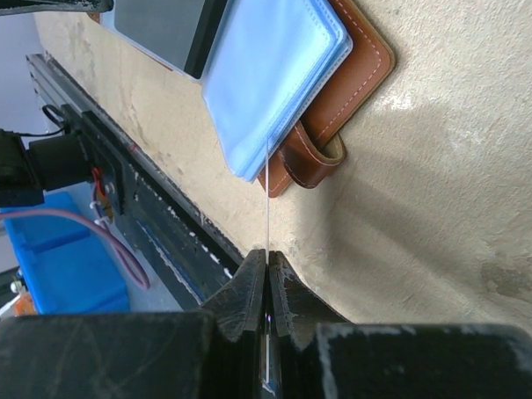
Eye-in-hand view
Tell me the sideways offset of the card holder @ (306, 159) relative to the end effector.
Right by 1.6 cm.
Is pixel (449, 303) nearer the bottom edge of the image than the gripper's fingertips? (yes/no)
Yes.
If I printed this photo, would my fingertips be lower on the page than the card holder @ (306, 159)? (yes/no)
Yes.
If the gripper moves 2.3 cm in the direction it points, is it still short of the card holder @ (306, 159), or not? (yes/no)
Yes.
